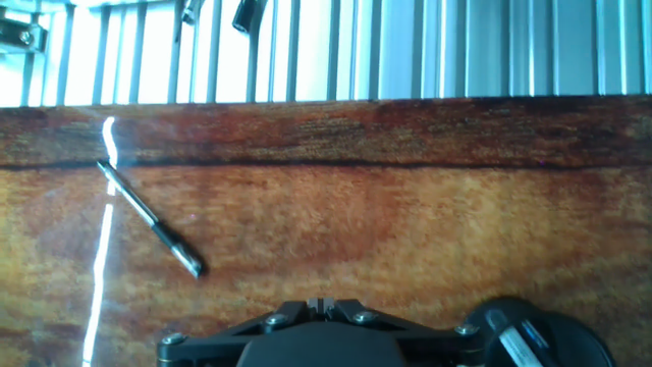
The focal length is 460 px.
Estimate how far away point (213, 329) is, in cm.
42.4
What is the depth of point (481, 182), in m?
0.41
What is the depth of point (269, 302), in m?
0.42
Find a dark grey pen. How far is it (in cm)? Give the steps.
Position in the image: (170, 239)
Edges: (100, 161), (200, 271)
Span in the image = sqrt((200 - 100)^2 + (271 - 161)^2) = 149 px
Physical span ≈ 14.6 cm
Distance = focal length * physical span / span in the image = 460 * 14.6 / 149 = 45.1 cm
